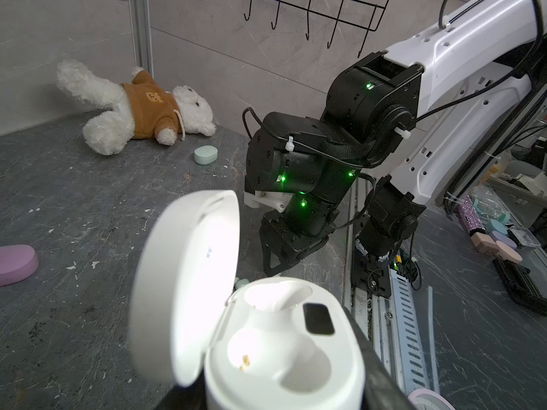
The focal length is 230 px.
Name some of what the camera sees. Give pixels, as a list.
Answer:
- mint bud (242,282)

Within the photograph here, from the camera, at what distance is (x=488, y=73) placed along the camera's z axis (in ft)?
0.884

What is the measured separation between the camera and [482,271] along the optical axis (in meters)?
0.505

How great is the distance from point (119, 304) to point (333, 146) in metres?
0.315

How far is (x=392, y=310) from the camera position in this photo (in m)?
0.384

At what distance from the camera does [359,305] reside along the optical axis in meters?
0.379

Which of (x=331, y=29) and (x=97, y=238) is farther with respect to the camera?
(x=331, y=29)

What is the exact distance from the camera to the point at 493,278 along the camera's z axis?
0.498m

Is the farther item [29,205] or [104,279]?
[29,205]

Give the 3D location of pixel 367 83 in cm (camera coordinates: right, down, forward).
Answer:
(8.8, -10.6, 20.4)

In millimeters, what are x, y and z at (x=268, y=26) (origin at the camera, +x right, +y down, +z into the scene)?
(-12, -438, 583)

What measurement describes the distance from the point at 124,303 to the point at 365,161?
333 millimetres

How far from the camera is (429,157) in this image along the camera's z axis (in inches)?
12.87

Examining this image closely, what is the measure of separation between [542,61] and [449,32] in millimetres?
148

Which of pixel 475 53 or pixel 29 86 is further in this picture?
pixel 29 86

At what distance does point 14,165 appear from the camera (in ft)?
1.396

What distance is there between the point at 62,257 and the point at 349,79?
1.376 feet

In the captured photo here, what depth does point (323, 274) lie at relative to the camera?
40.7 centimetres
